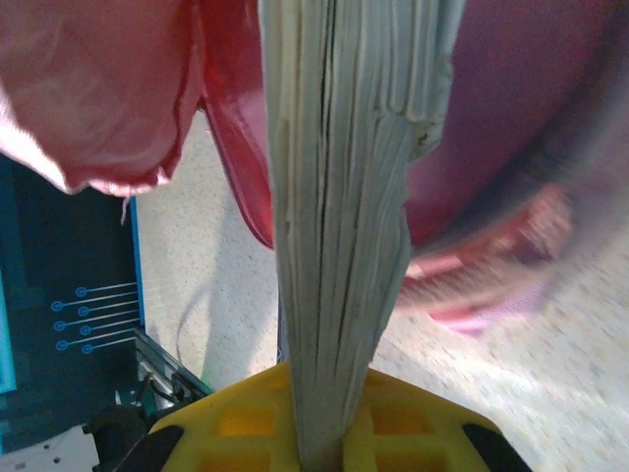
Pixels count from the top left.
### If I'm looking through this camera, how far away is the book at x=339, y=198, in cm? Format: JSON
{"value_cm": 5.6}

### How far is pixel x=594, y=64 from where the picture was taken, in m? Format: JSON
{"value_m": 0.163}

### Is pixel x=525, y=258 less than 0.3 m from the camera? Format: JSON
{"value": true}

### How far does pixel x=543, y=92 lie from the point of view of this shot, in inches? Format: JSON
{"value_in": 6.9}

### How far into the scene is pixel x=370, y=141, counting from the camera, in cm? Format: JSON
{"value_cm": 5.6}

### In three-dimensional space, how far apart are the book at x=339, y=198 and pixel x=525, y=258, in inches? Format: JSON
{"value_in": 6.8}

